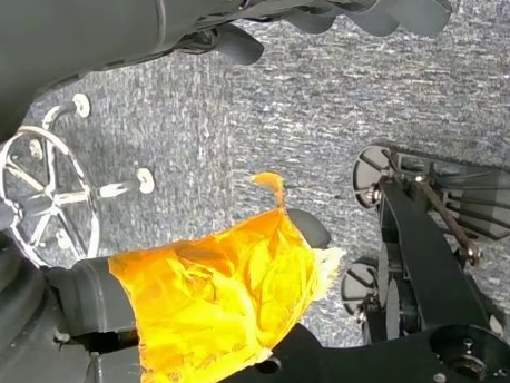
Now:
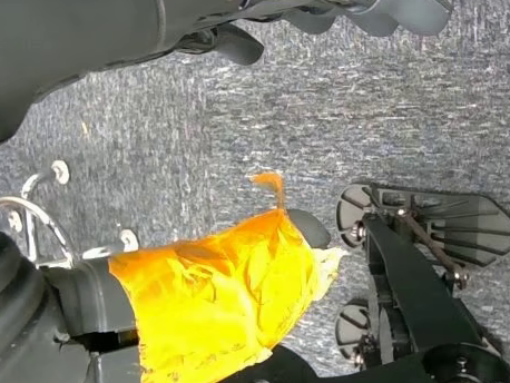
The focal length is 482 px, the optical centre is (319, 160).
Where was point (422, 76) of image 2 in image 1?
[456, 40]
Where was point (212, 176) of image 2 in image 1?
[231, 123]
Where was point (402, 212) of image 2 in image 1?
[420, 178]
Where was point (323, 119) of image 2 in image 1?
[348, 76]
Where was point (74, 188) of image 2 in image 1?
[94, 122]
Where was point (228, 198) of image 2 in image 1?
[246, 147]
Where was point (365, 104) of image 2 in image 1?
[393, 64]
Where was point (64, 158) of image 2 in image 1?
[85, 92]
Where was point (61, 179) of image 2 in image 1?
[82, 113]
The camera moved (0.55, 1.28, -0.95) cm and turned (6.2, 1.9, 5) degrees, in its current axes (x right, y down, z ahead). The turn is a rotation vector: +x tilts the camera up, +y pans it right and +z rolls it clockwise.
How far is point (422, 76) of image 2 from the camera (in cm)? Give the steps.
Match in image 1: (456, 40)
Lens distortion: small
Without the rotation = (456, 40) rotated by (-6.2, -1.9, -5) degrees = (428, 84)
Parallax in y = 84 − 76 = 8 px, too small to triangulate
Estimated depth ≈ 64.3 cm
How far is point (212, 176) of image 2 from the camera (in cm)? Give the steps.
Match in image 1: (231, 123)
Lens distortion: small
Without the rotation = (231, 123) rotated by (-6.2, -1.9, -5) degrees = (214, 184)
Parallax in y = 184 − 176 = 8 px, too small to triangulate
Estimated depth ≈ 81.5 cm
